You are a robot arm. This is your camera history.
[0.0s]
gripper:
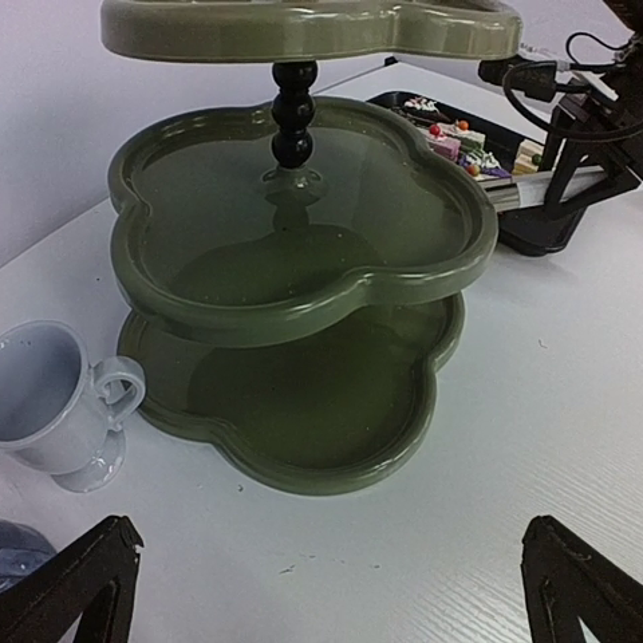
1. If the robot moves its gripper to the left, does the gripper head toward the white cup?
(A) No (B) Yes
B
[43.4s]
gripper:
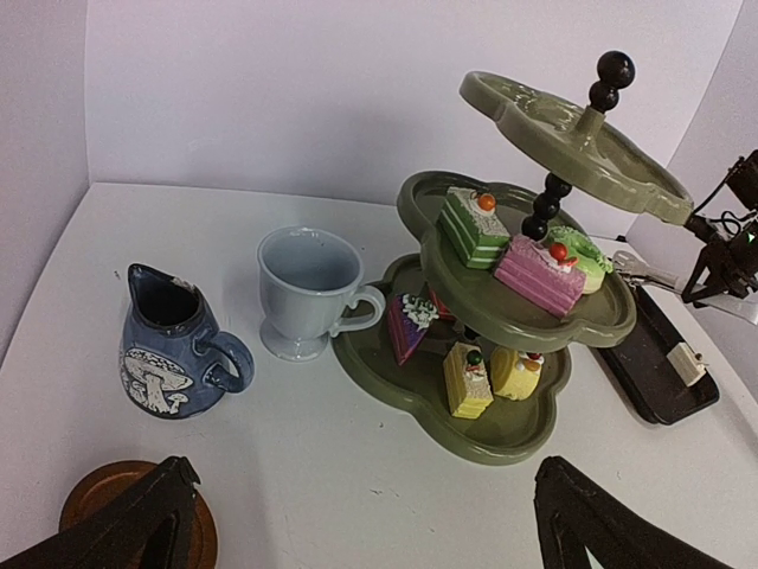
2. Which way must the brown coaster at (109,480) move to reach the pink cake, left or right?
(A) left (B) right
B
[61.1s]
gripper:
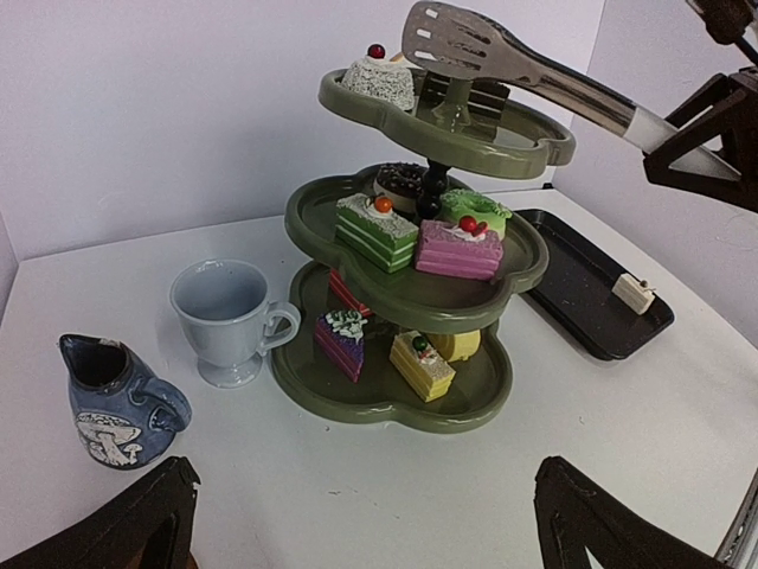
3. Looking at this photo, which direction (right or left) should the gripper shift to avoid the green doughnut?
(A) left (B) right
A
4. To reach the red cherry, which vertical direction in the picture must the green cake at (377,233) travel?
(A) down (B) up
B
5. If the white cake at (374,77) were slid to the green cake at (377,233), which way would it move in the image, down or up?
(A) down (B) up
A
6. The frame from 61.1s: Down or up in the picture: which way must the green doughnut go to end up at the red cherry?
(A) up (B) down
A
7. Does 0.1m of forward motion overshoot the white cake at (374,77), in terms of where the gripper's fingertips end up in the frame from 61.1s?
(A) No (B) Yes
A
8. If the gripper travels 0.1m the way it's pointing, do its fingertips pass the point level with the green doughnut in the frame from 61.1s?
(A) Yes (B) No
B
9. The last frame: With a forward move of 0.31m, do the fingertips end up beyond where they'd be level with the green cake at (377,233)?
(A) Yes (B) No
A
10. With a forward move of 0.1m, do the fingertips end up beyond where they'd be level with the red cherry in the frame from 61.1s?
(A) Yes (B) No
B
